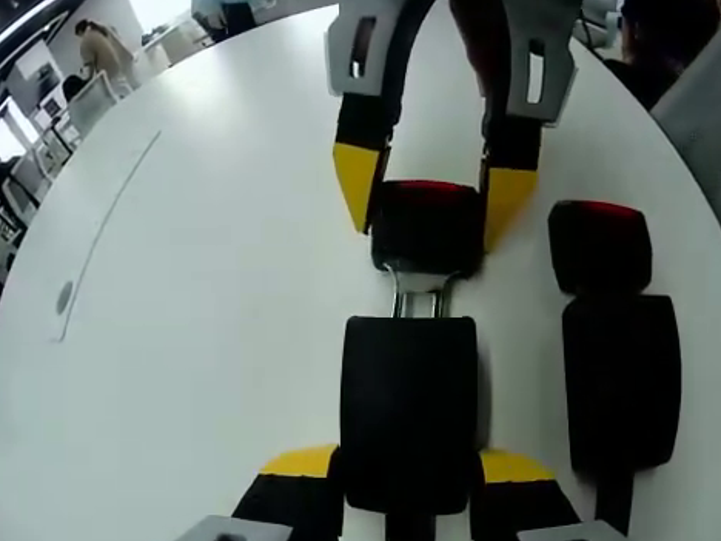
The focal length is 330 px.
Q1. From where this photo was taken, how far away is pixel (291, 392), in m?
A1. 0.151

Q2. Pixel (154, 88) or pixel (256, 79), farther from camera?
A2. pixel (154, 88)

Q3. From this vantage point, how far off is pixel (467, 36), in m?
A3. 0.120

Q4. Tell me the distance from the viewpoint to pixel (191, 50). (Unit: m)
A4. 2.464

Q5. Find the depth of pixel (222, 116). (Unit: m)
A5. 0.322

